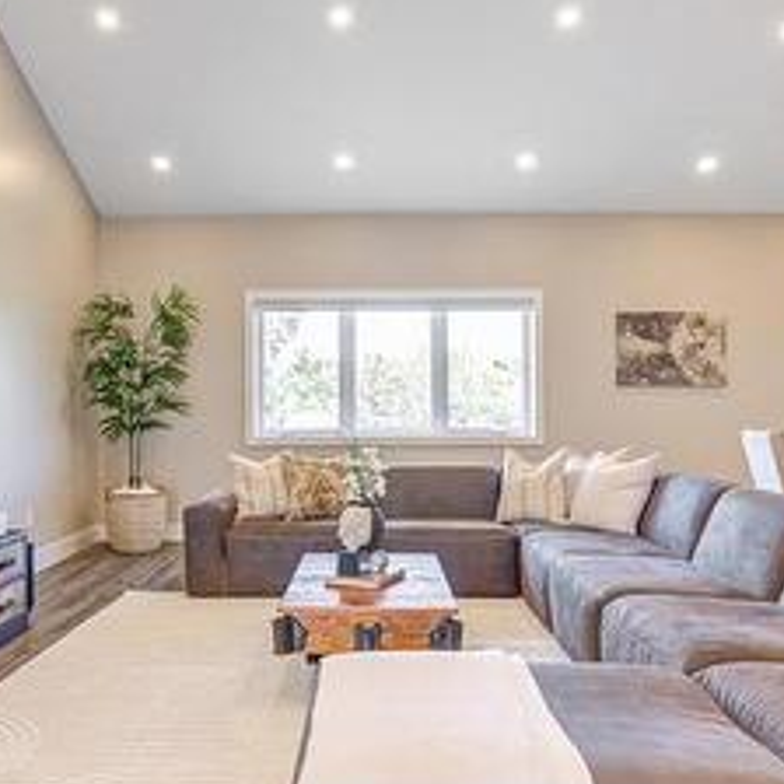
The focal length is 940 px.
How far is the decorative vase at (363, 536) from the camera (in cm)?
428.1
